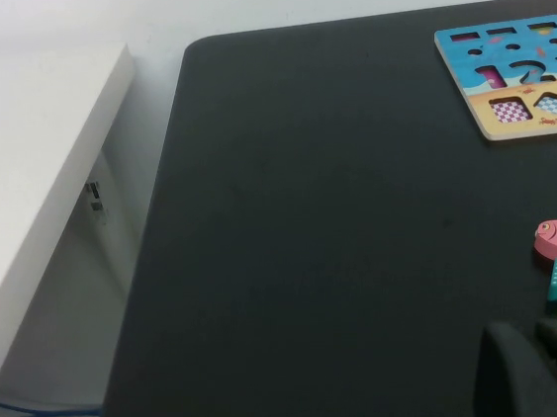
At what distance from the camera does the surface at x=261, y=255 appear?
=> It's 395 mm away.
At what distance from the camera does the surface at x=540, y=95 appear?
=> It's 495 mm away.
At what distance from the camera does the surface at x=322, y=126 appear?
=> It's 507 mm away.
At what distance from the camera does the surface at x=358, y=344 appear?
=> It's 331 mm away.
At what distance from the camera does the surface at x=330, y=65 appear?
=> It's 589 mm away.
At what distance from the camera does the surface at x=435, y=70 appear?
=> It's 553 mm away.
